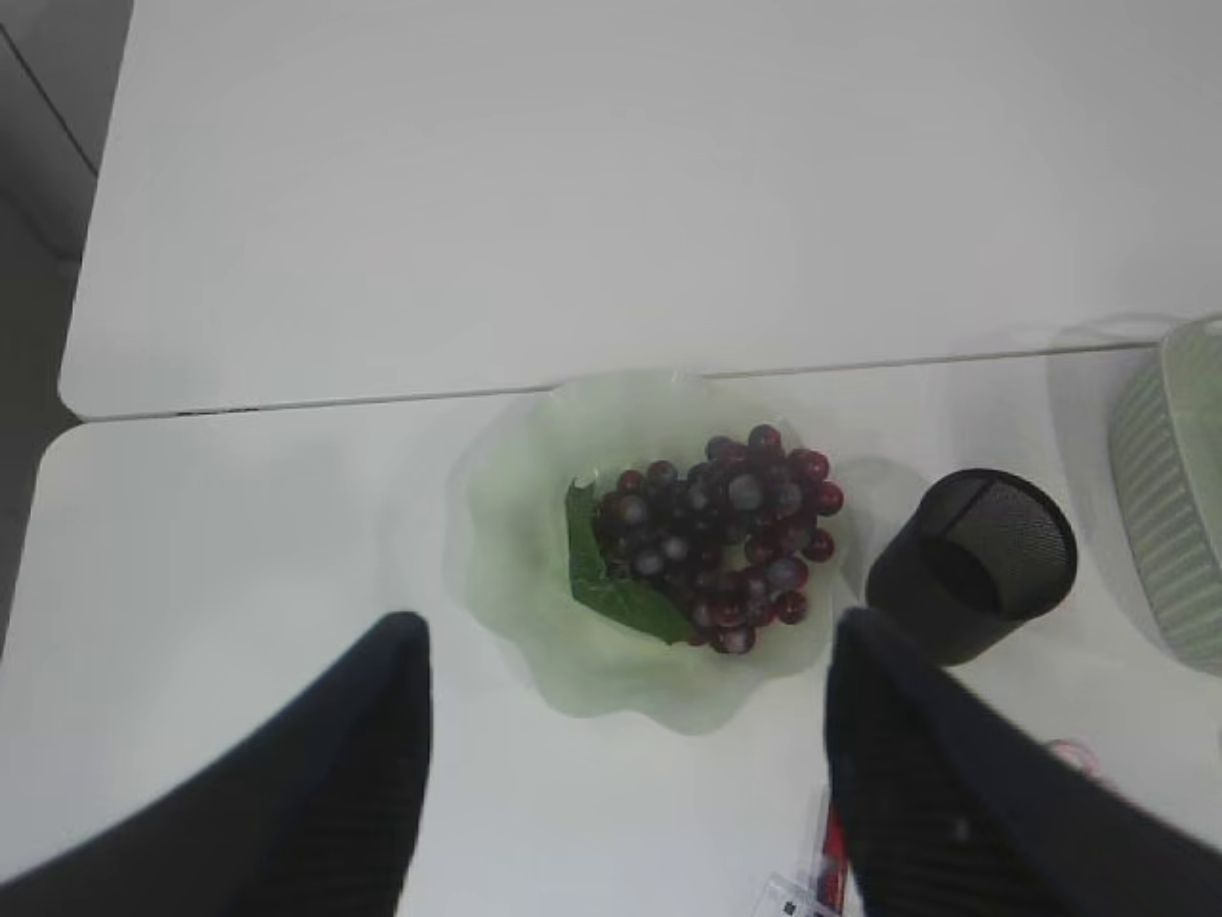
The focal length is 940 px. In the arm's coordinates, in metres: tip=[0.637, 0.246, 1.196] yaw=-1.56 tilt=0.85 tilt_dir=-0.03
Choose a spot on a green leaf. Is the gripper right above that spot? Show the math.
Green leaf: at (631, 602)
Going straight down, the gripper lands at: (581, 865)
Error right in the image ≈ 0.024 m
Error up in the image ≈ 0.130 m
Image right, in the arm's axes = (cos(yaw), sin(yaw)) = (cos(-1.56), sin(-1.56)) = (0.011, -1.000)
Image up, in the arm's axes = (-sin(yaw), cos(yaw)) = (1.000, 0.011)
Move = error right * image right + error up * image up = 0.024 * (0.011, -1.000) + 0.130 * (1.000, 0.011) = (0.130, -0.023) m
Target = tip + move = (0.637, 0.246) + (0.130, -0.023) = (0.767, 0.223) m
Length of the move = sqrt(0.130^2 + (-0.023)^2) = 0.132 m
Lined up (within 0.02 m)? 0.132 >= 0.02, so no
